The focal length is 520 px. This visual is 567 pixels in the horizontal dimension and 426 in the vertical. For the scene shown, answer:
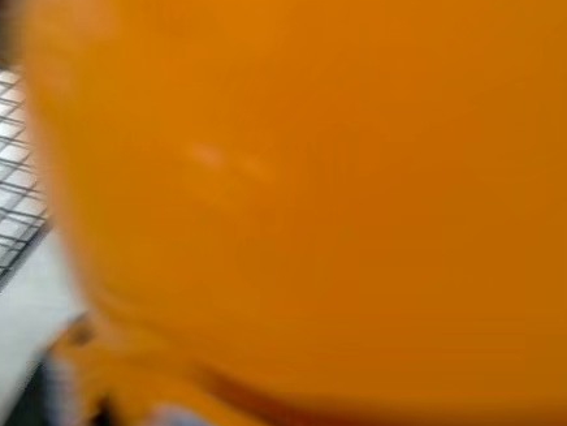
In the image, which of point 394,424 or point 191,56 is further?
point 191,56

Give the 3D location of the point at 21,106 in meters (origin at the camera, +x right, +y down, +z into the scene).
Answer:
(-0.122, -0.050, 0.236)

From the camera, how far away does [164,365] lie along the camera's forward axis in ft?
0.209

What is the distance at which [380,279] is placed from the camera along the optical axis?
0.097m

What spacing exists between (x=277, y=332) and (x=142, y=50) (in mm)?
84

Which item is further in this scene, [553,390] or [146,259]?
[146,259]

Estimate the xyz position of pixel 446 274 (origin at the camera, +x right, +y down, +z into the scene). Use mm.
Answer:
(31, 12, 99)

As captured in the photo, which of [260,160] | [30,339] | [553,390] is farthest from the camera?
[30,339]

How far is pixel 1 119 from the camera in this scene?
0.770 ft

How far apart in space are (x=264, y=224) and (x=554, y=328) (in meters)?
0.060

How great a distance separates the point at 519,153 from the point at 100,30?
0.110 metres

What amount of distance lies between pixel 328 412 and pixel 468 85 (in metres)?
0.081

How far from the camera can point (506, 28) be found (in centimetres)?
11.8

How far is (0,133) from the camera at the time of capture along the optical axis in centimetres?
22.7

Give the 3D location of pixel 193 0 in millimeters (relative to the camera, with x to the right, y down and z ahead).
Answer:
(-23, -53, 127)

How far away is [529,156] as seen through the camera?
0.114 meters

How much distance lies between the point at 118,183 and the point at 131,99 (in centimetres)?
2.2

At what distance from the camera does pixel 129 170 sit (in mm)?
127

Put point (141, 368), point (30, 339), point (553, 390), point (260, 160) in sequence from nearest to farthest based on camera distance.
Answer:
point (141, 368), point (553, 390), point (260, 160), point (30, 339)

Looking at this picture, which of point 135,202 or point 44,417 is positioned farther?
point 135,202

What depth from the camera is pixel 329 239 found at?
10.3 centimetres

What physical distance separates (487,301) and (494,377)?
0.016m

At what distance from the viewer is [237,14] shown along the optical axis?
0.123m
